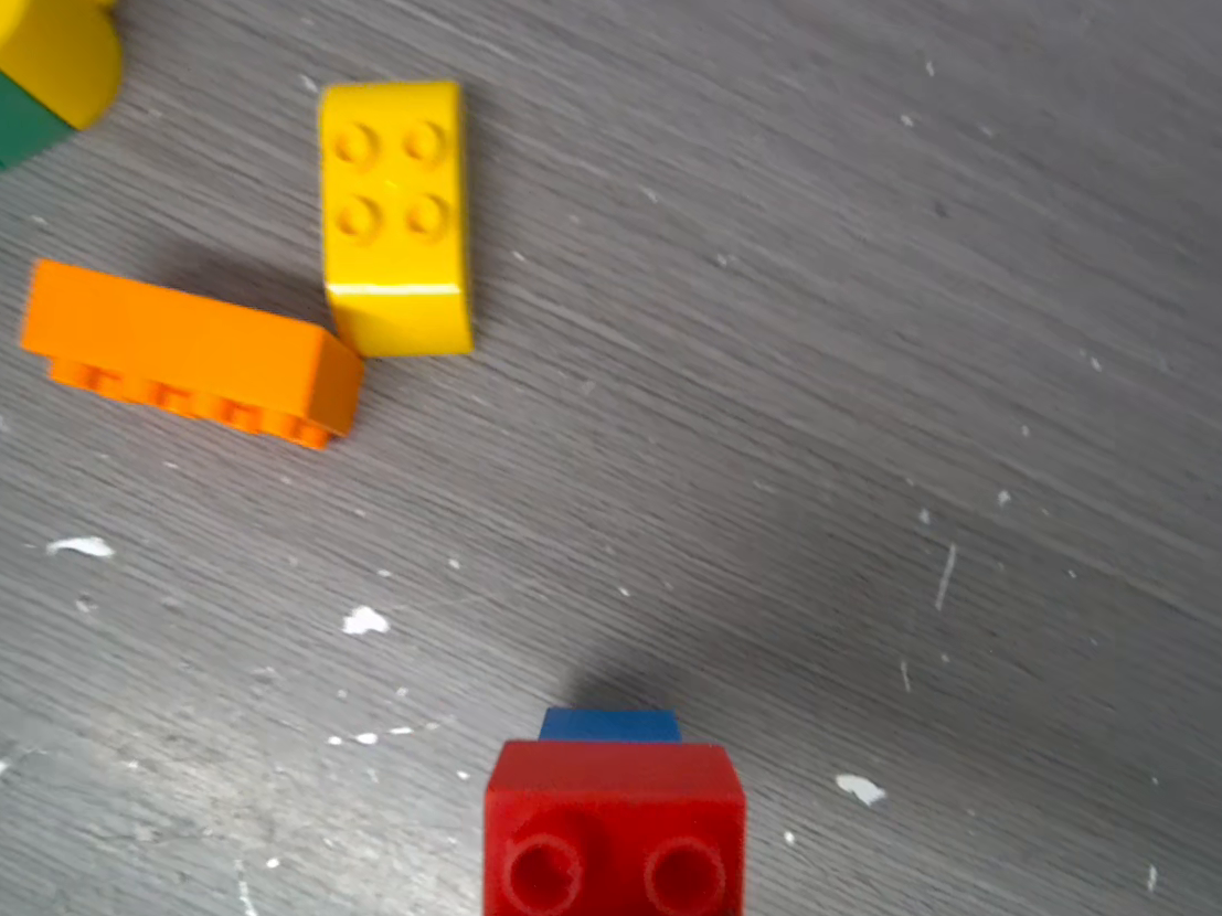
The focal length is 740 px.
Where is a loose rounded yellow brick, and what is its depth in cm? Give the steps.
Location: (397, 214)
Edge pixels: (322, 223), (467, 217)
Size in pixels = √((467 - 322)² + (223 - 217)²) = 145 px
Physical size ≈ 3.2 cm
Distance = focal length × physical size / size in pixels = 740 × 3.2 / 145 = 16.3 cm
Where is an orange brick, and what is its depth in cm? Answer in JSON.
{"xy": [188, 353], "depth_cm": 16.0}
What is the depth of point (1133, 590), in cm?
19.4
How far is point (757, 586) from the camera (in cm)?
19.2
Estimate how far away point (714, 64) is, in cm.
19.3
